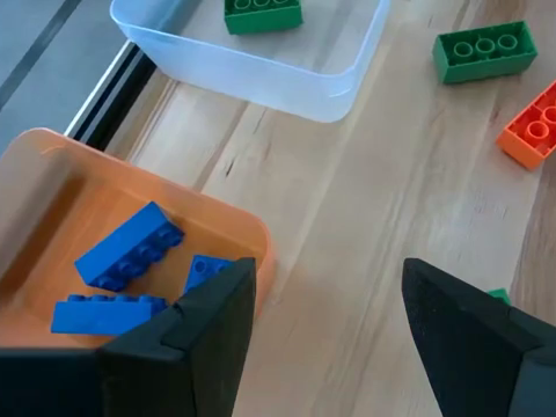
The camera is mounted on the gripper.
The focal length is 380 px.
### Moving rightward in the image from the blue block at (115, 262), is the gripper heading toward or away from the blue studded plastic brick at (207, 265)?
Toward

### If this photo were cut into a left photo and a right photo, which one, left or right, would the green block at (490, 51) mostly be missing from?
Left

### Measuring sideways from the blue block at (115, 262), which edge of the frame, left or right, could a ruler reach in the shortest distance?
Left

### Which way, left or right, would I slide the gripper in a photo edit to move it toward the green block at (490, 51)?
Right

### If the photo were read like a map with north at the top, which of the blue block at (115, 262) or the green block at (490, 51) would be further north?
The green block

